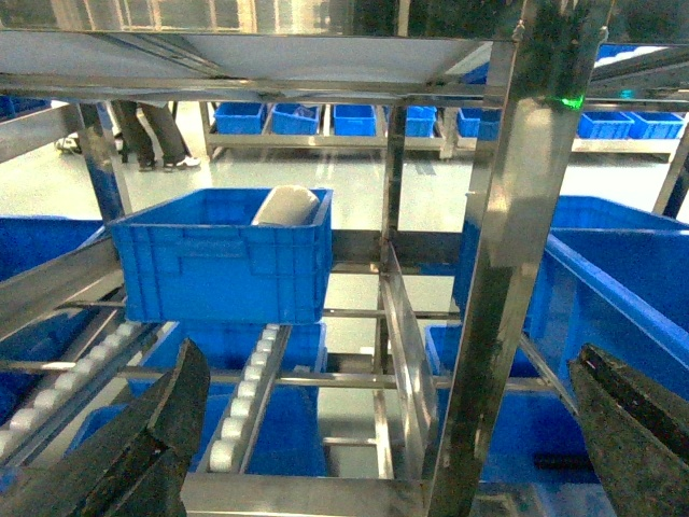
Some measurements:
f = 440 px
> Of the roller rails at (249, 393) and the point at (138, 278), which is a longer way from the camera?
The point at (138, 278).
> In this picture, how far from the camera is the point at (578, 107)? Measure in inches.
8.2 in.
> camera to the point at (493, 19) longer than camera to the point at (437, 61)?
No.
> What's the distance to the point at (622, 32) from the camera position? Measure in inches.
7.5 in.
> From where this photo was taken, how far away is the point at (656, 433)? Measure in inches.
2.9 in.
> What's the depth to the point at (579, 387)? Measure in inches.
3.8 in.
